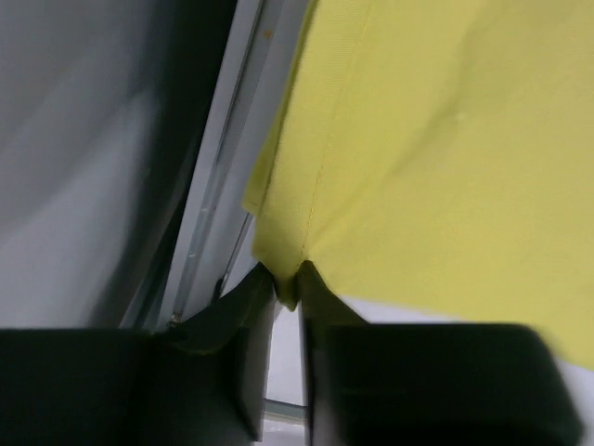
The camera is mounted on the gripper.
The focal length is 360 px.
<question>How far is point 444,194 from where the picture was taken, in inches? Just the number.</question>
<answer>7.1</answer>
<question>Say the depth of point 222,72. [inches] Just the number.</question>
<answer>7.4</answer>
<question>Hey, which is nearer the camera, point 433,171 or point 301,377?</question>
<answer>point 433,171</answer>
